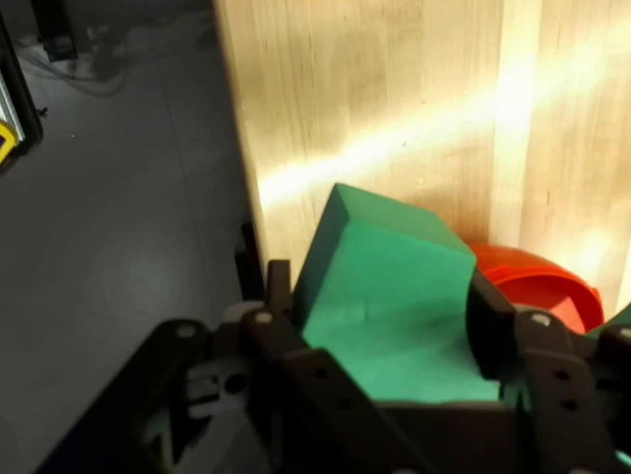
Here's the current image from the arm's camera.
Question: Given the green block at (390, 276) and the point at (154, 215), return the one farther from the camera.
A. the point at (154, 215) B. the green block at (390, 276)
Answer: A

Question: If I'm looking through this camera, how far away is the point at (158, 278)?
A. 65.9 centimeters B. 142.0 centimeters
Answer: B

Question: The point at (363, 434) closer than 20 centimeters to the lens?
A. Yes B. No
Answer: A

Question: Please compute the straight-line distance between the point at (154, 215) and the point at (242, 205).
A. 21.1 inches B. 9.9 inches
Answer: B

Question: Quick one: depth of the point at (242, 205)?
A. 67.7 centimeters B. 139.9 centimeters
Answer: B

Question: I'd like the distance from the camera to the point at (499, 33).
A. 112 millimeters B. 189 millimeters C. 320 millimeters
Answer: C

